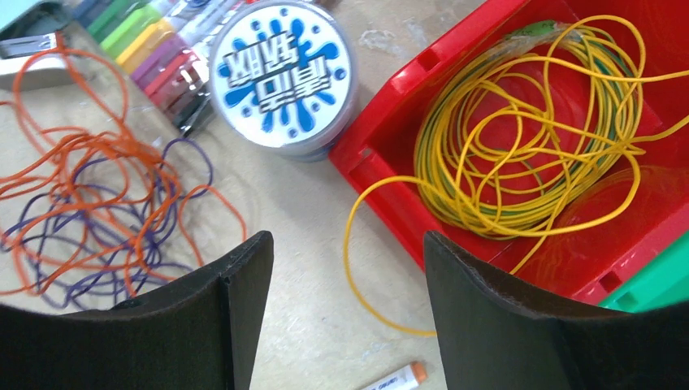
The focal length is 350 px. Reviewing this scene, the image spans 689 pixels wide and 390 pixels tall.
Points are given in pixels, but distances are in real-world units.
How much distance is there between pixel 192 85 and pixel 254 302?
0.147 m

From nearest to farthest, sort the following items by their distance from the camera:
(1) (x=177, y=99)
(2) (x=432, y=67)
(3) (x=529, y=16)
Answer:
(2) (x=432, y=67) → (3) (x=529, y=16) → (1) (x=177, y=99)

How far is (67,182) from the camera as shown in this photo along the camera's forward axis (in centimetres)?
20.8

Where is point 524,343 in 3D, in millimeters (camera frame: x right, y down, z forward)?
(31, 25, 63)

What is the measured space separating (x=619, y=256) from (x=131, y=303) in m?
0.165

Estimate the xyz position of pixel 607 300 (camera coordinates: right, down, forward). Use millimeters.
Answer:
(100, 39, 137)

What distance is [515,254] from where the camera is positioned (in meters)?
0.201

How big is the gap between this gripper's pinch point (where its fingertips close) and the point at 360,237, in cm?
6.9

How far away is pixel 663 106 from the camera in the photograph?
0.650 ft

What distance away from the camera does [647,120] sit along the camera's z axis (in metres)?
0.207

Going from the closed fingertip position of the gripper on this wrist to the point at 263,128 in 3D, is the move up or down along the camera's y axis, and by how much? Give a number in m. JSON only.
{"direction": "up", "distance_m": 0.045}

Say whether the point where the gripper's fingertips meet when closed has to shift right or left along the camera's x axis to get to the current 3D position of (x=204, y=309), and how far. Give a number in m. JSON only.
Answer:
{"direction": "left", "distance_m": 0.031}

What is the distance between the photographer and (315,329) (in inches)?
8.70

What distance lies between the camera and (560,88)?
0.673ft

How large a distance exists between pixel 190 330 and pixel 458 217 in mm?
156

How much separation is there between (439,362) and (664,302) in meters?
0.123

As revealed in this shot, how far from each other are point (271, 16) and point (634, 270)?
0.584 feet

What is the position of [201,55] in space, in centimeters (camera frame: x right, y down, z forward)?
(-8.7, -8.5, 20.5)

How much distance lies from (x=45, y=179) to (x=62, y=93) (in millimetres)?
55

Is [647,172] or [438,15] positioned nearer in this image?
[647,172]

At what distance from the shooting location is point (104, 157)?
0.724ft

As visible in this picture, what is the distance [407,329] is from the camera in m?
0.218

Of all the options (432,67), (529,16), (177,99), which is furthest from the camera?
(177,99)

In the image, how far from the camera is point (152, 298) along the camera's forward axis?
78 mm

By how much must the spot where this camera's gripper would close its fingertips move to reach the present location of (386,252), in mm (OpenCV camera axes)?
(23, 17, 69)

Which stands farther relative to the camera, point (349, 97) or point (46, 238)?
point (46, 238)
